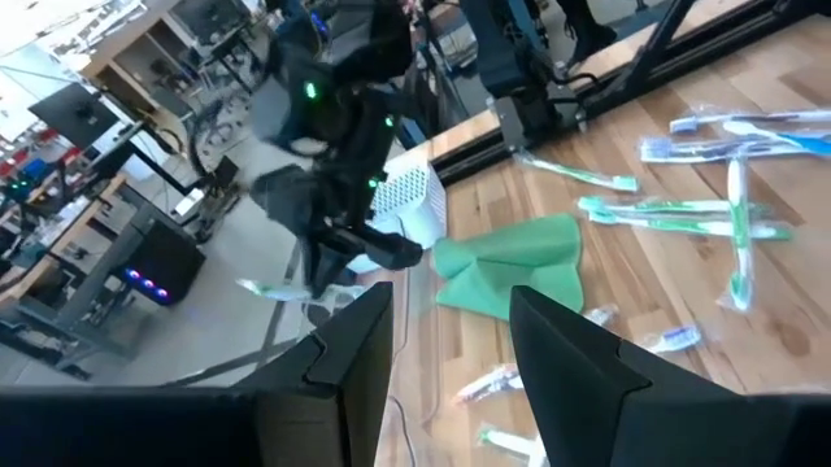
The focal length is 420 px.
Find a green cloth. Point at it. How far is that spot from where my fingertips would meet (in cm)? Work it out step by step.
Where the fingertips would meet: at (457, 310), depth ~ 11.0 cm
Green cloth: at (523, 254), depth ~ 51.6 cm
Ahead = object depth - fingertip depth = 51.6 - 11.0 = 40.6 cm
Right of the fingertips ~ 12.0 cm
Down from the fingertips ~ 0.3 cm
Total distance = sqrt(ahead**2 + right**2 + down**2) = sqrt(40.6**2 + 12.0**2 + 0.3**2) = 42.3 cm
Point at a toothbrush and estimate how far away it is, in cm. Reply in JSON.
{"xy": [740, 127], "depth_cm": 45.5}
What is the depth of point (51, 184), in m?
3.317
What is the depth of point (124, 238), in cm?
312.4
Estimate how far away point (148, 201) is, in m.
3.475
